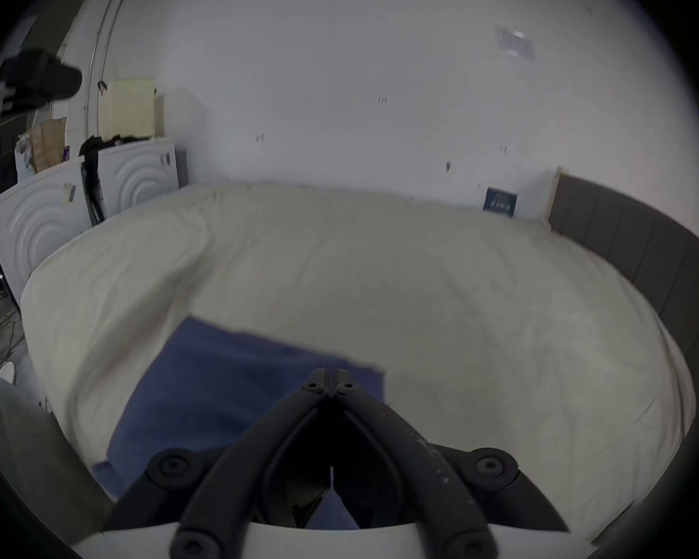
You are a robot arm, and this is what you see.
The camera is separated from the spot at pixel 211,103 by 0.924 m.
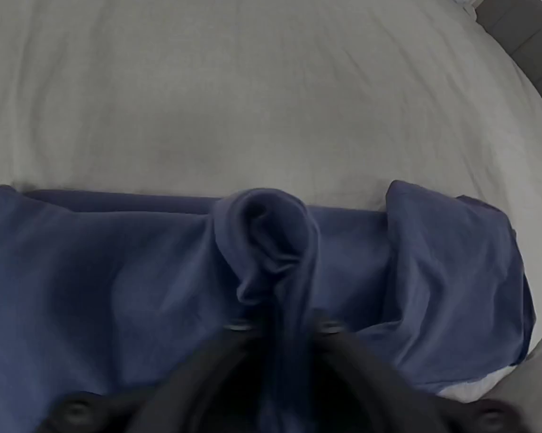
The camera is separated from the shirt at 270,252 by 0.117 m.
